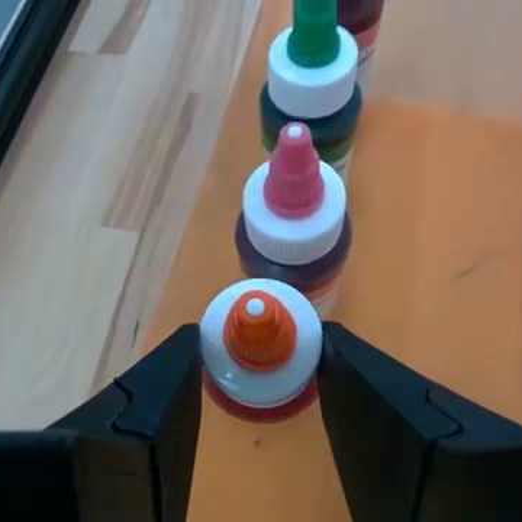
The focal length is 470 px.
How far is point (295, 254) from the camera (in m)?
0.129
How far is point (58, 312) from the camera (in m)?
0.221
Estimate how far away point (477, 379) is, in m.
0.187
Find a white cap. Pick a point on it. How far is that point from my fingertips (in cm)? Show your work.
Where the fingertips would meet: at (264, 347), depth ≈ 11.0 cm
White cap: at (253, 380), depth ≈ 9.7 cm
Forward = object depth − fingertip depth = 9.7 − 11.0 = -1.3 cm
Right of the fingertips ≈ -0.3 cm
Down from the fingertips ≈ 0.5 cm
Distance = √(forward² + right² + down²) = √((-1.3)² + (-0.3)² + 0.5²) = 1.4 cm
